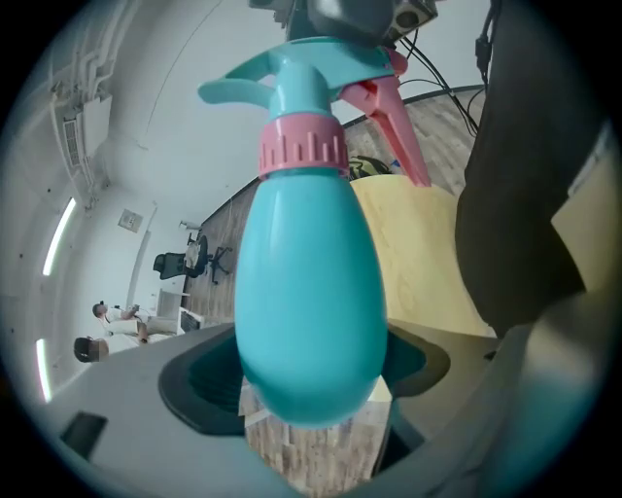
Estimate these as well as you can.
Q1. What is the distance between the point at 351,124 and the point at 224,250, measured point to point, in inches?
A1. Approx. 119.3 inches.

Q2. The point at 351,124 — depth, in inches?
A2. Approx. 73.2 inches.

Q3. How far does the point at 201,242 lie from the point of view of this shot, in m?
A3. Approx. 2.152 metres.

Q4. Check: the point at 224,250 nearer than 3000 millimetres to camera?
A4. Yes.

